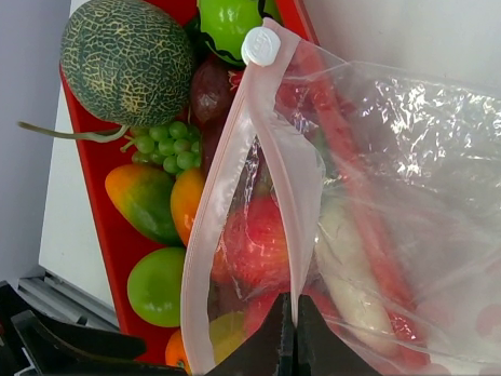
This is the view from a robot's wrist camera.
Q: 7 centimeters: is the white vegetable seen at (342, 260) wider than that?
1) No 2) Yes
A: 1) No
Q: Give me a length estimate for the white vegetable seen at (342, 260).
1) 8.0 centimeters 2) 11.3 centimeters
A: 2) 11.3 centimeters
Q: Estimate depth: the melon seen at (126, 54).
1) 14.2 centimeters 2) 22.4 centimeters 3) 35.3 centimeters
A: 3) 35.3 centimeters
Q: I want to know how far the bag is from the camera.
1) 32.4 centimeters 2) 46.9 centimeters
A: 1) 32.4 centimeters
